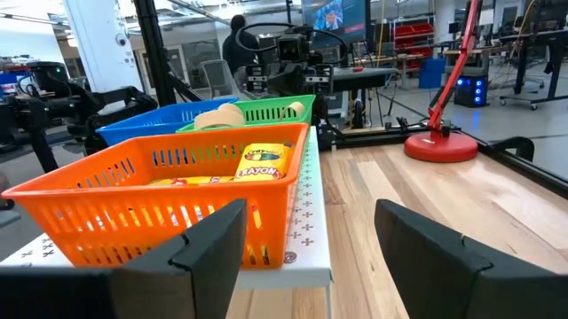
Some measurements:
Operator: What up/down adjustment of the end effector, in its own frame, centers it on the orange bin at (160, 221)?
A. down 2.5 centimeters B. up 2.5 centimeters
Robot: A
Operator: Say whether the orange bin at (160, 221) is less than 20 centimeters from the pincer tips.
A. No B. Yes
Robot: B
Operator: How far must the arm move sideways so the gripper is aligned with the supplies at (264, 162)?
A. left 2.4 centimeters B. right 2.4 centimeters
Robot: A
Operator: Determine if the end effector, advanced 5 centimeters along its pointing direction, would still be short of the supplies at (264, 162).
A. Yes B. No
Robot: A
